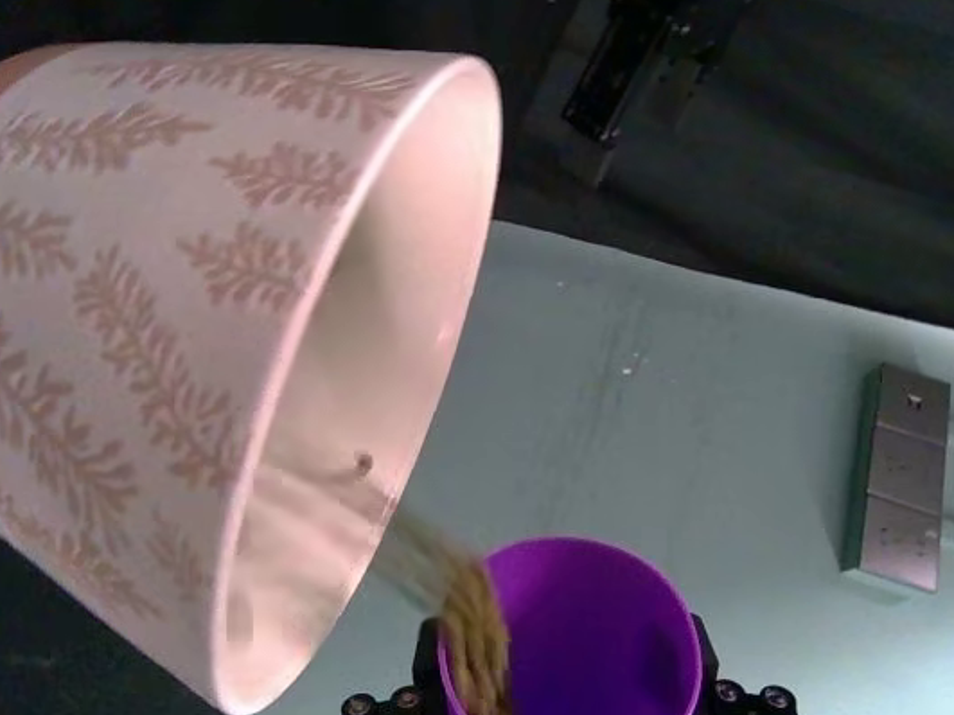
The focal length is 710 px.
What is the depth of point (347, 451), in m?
0.199
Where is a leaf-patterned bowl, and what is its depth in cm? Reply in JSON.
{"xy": [173, 295], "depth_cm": 8.9}
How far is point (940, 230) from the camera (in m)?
0.802
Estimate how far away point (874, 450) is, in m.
0.802
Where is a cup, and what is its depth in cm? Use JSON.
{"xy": [570, 662], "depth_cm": 16.6}
